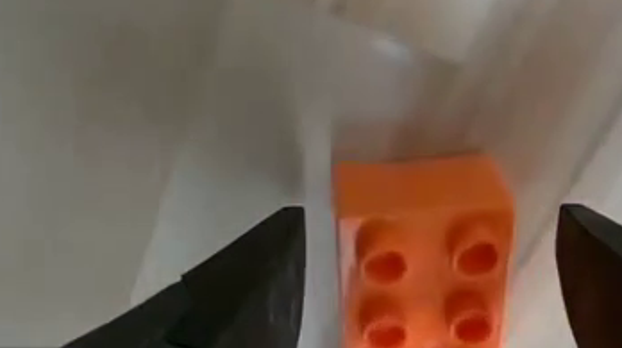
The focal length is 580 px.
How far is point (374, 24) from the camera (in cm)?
10.6
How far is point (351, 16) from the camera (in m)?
0.105
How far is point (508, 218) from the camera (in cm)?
10.4
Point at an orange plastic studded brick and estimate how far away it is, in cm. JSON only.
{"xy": [424, 211], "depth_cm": 10.2}
